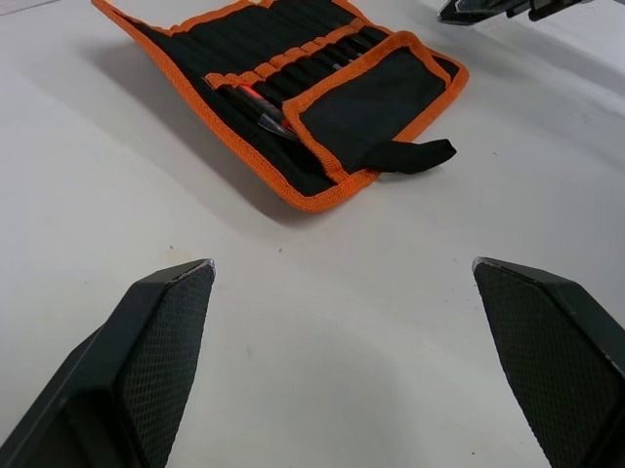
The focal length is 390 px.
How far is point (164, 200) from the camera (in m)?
0.161
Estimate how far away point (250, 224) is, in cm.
16.3
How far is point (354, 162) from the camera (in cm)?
19.0
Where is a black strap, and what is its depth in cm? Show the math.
Position in the image: (389, 156)
Opposite edges: (408, 142), (409, 174)
Size in pixels = √((409 − 408)² + (174 − 142)²) = 32 px
True size ≈ 1.7 cm
Depth = focal length × true size / size in pixels = 390 × 1.7 / 32 = 20.7 cm
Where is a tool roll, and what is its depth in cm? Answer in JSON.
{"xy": [319, 95], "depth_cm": 21.7}
